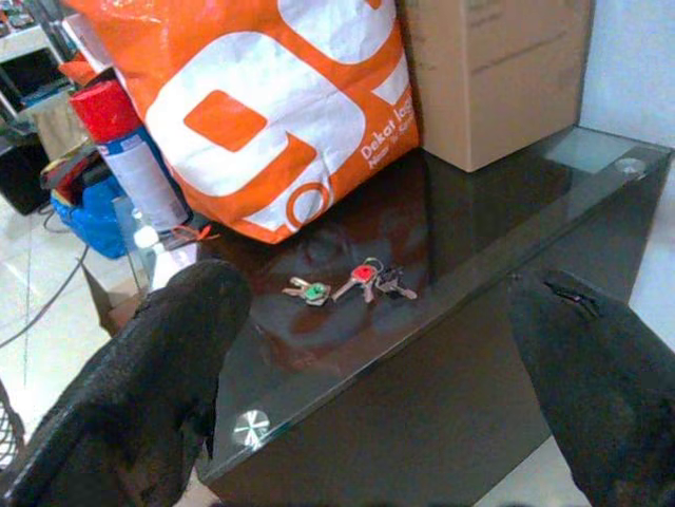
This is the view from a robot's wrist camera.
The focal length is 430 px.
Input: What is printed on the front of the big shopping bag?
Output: Large white rounded shapes and lettering
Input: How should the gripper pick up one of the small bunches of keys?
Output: Pinch it gently from above, by its ring or key heads
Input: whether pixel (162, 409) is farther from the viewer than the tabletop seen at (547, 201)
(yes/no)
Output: No
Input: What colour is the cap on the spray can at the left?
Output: Red
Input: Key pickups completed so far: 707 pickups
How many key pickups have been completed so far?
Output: So far, 707 pickups have been completed.
